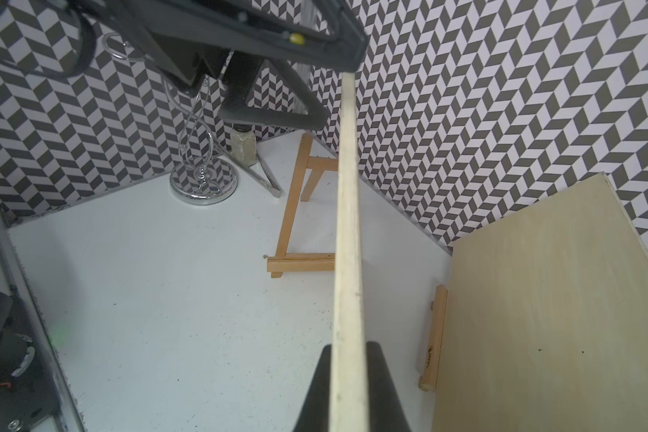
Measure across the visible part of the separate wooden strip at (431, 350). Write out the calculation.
Physical size: about 18.9 cm
Edges: (426, 390), (440, 285)
Size in the image = sqrt((440 - 426)^2 + (390 - 285)^2) = 106 px
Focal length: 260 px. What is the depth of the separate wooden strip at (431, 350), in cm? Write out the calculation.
Distance from the camera = focal length * physical size / size in the image = 260 * 18.9 / 106 = 46.4 cm
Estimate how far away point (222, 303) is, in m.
0.49
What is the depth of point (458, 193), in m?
0.61
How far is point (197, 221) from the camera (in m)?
0.60
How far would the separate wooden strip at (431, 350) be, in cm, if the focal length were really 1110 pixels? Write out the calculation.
Distance from the camera = focal length * physical size / size in the image = 1110 * 18.9 / 106 = 197.9 cm
